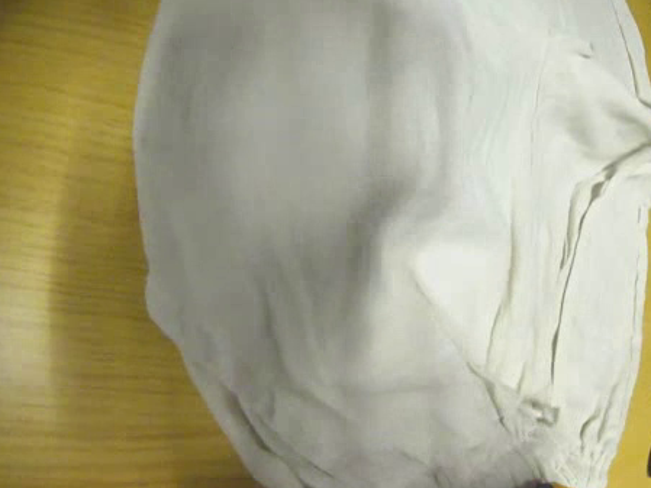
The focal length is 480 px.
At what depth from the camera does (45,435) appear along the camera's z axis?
108 millimetres

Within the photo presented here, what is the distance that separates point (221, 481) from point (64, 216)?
104 mm

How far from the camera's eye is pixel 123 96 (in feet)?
0.421

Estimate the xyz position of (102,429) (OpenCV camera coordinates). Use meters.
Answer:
(-0.069, 0.058, 0.116)

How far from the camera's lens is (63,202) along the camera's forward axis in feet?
0.392

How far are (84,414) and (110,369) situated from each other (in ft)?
0.058

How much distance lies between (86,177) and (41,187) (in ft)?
0.048

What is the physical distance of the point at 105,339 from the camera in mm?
121

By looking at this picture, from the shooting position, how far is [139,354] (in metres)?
0.126

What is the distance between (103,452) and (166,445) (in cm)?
2.1

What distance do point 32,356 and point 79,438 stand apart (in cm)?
2.9

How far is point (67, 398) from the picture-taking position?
113 mm

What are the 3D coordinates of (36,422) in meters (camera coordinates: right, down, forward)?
(-0.088, 0.054, 0.108)

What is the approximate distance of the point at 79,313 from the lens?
0.390ft

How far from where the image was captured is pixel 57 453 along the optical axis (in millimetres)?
108

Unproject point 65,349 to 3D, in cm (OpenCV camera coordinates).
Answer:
(-7.6, 3.1, 11.5)

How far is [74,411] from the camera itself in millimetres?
114
